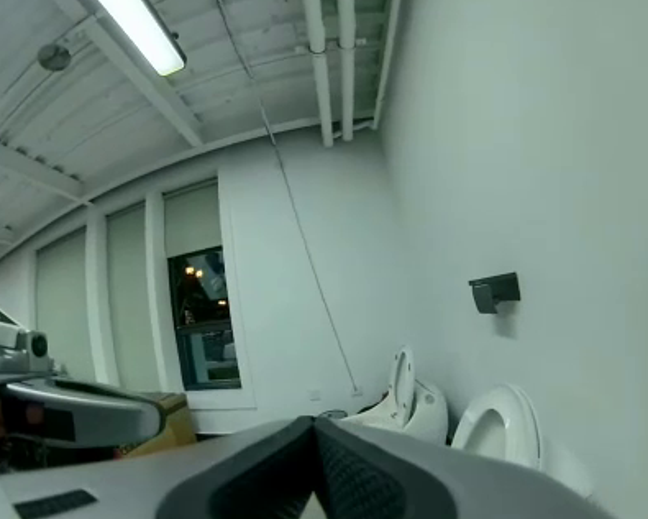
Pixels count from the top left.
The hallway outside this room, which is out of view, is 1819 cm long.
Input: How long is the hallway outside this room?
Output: 1819 cm
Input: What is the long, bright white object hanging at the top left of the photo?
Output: A ceiling light
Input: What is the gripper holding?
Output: Nothing that can be seen
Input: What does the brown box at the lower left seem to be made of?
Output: It seems to be made of cardboard.
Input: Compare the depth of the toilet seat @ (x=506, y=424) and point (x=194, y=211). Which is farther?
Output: Looks like point (x=194, y=211).
